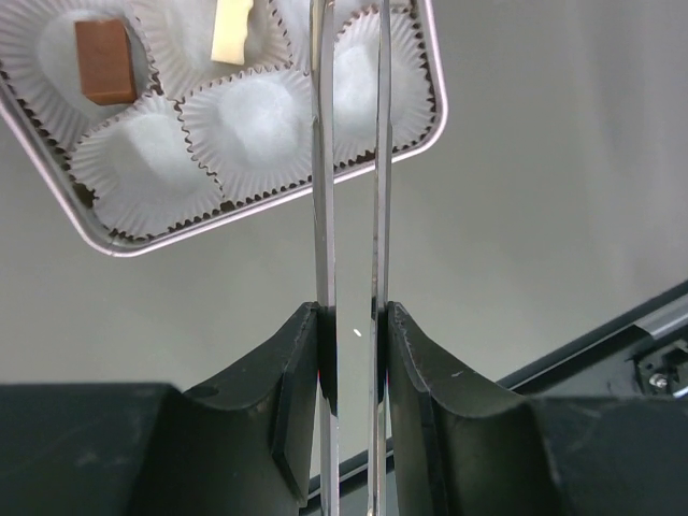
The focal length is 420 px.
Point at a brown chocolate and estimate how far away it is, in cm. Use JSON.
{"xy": [105, 70], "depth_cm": 18.6}
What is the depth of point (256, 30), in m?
0.196
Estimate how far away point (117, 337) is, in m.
0.276
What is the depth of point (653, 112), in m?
0.282
